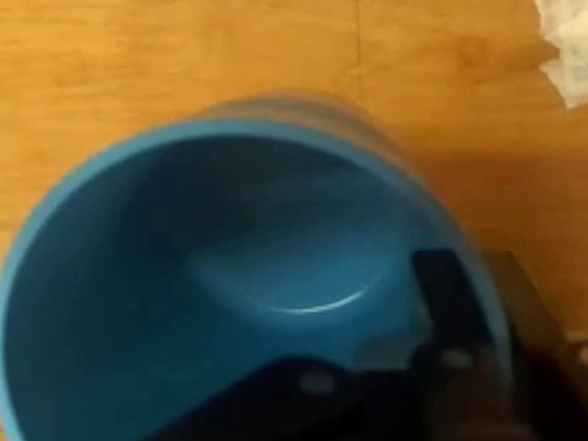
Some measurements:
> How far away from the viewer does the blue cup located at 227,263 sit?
Measured from the camera, the blue cup located at 227,263 is 22.5 cm away.
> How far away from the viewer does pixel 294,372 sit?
Measured from the camera, pixel 294,372 is 12.1 cm away.
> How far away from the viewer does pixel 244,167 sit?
Measured from the camera, pixel 244,167 is 21.9 cm away.
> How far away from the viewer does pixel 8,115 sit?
Measured from the camera, pixel 8,115 is 28.7 cm away.
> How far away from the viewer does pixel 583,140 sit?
Measured from the camera, pixel 583,140 is 28.3 cm away.
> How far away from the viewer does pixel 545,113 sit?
Measured from the camera, pixel 545,113 is 28.1 cm away.
